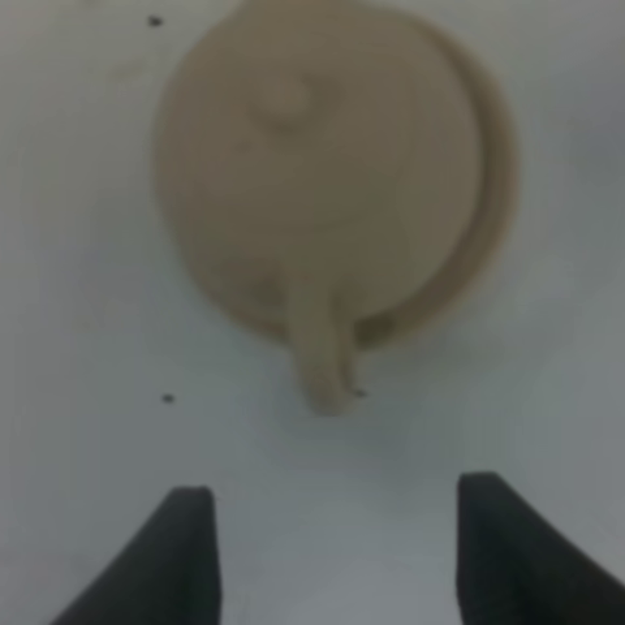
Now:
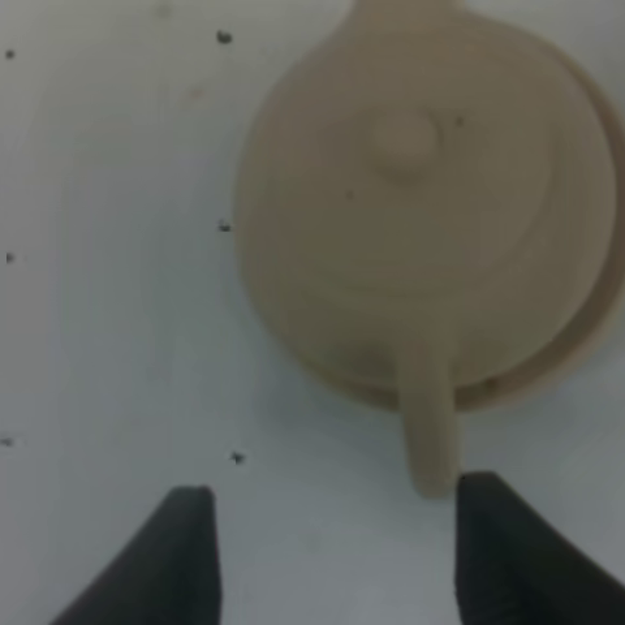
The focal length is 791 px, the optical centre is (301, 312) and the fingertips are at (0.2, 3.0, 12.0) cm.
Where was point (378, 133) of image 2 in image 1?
[269, 93]
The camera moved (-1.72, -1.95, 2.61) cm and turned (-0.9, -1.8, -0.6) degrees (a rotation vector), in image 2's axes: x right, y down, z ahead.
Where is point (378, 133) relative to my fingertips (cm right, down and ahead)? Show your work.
In image 1: (269, 93)
Lens distortion: small
Without the rotation = (269, 93) rotated by (0.9, 1.8, 0.6) degrees = (296, 80)
Shift in x = 296 - 378 = -82 px
Pixels from centre = 296 - 301 = -5 px
Depth = (focal length × move right - pixels from centre × move ahead) / shift = (791 × (-1.72) - (-5) × 2.61) / (-82) = (-1360.52 - (-13.05)) / (-82) = -1347.47 / (-82) = 16.4 cm
Right of the camera = (x - centre x) × depth / focal length = (378 - 301) × 16.4 / 791 = 1.6 cm
Down from the camera = (y - centre y) × depth / focal length = (133 - 312) × 16.4 / 791 = -3.7 cm
Offset = (right, down, depth) - fingertips = (1.6, -3.7, 16.4) - (0.2, 3.0, 12.0) = (1.4, -6.7, 4.4) cm
Would the fingertips close on that exact spot? no
